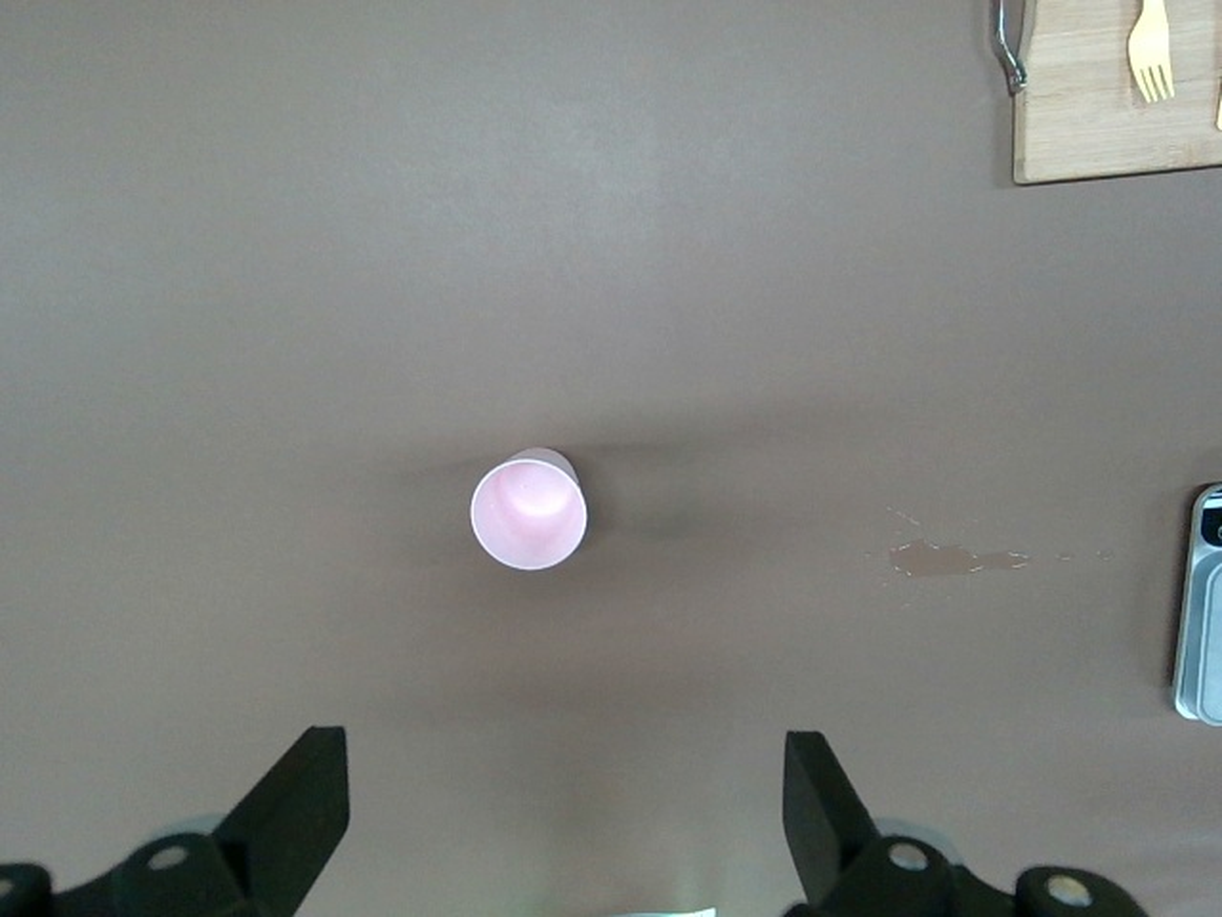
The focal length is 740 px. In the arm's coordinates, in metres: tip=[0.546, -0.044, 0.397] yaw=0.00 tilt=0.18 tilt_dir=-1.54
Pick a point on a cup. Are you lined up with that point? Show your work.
Cup: pixel (527, 505)
Where the gripper would land: (598, 404)
Offset right in the image ≈ -0.055 m
Offset up in the image ≈ -0.073 m
Image right, in the arm's axes = (cos(yaw), sin(yaw)) = (cos(0.00), sin(0.00)) = (1.000, 0.000)
Image up, in the arm's axes = (-sin(yaw), cos(yaw)) = (0.000, 1.000)
Move = offset right × image right + offset up × image up = -0.055 × (1.000, 0.000) + (-0.073) × (0.000, 1.000) = (-0.055, -0.073) m
Goal = tip + move = (0.546, -0.044) + (-0.055, -0.073) = (0.491, -0.117) m
Distance to move = √((-0.055)² + (-0.073)²) = 0.091 m
Lined up (within 0.02 m)? 0.091 ≥ 0.02, so no
